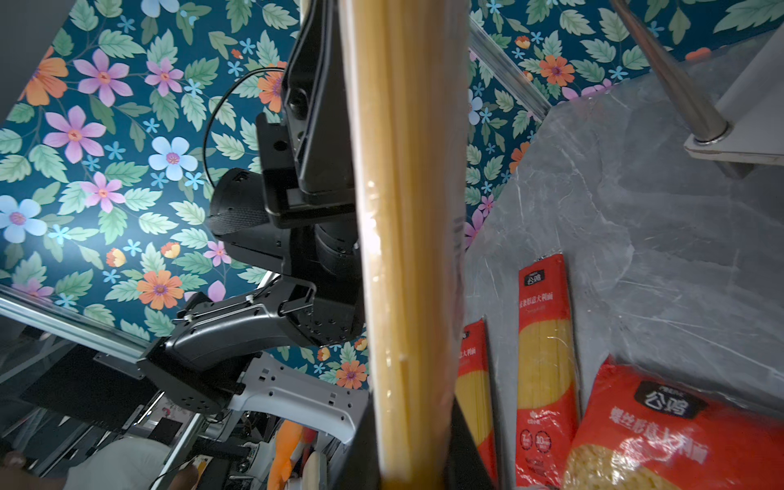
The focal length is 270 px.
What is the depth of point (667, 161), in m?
0.398
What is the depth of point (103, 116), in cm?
55.8
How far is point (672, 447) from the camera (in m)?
0.221
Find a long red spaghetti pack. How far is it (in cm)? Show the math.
Location: (548, 412)
Edge pixels: (518, 370), (574, 371)
Apparent size = √((574 - 518)² + (371 - 370)²) = 56 px
True size ≈ 7.3 cm
Depth = focal length · true size / apparent size = 270 · 7.3 / 56 = 35.2 cm
